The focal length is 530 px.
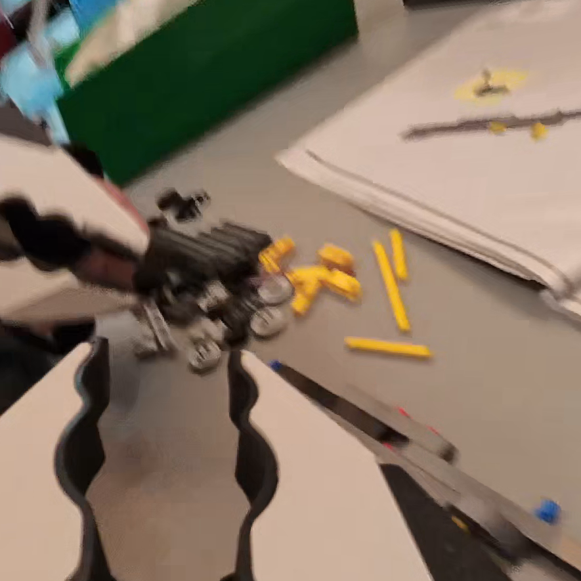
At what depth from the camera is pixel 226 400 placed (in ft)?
0.904

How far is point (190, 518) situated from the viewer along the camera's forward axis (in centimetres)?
22.4

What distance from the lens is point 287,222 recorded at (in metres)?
0.384

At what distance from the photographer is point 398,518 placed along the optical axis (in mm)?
82

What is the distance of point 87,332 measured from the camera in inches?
10.88

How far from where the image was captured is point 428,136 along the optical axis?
393 mm

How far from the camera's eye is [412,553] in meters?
0.076
